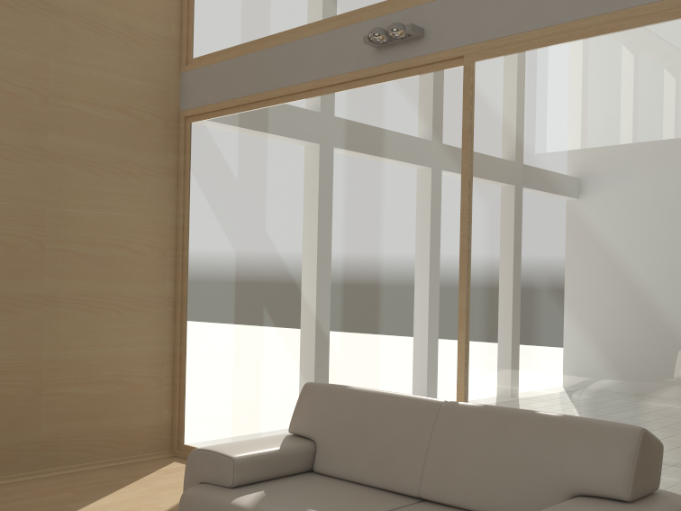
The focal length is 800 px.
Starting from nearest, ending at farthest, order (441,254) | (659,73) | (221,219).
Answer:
(659,73) < (441,254) < (221,219)

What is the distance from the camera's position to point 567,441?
3095 millimetres

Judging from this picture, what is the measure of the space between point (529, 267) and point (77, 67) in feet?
11.4

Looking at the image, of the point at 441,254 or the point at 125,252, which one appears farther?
the point at 125,252

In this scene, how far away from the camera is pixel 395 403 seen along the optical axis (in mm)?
3696

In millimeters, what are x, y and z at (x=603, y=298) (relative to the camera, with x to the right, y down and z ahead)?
(1274, 211, 3905)

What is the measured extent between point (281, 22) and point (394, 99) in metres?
1.22

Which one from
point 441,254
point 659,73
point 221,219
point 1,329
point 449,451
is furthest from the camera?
point 221,219

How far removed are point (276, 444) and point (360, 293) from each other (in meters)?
1.41

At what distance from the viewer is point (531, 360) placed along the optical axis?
4146mm

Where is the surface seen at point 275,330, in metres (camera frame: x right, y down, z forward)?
(-0.45, 0.52, 5.48)

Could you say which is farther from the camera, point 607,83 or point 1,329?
point 1,329

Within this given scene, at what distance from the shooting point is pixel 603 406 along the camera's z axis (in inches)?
153

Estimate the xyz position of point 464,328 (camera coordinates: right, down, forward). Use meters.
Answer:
(0.68, 0.40, 4.43)

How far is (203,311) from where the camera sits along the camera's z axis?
6.02 metres

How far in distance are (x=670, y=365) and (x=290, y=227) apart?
2.63 metres

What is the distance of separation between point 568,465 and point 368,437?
98 cm

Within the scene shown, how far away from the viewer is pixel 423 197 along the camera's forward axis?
4.69m

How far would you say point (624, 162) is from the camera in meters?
3.88

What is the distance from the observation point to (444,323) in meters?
4.55

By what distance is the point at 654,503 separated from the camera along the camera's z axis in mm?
2930

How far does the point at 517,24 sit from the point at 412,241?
1315 millimetres
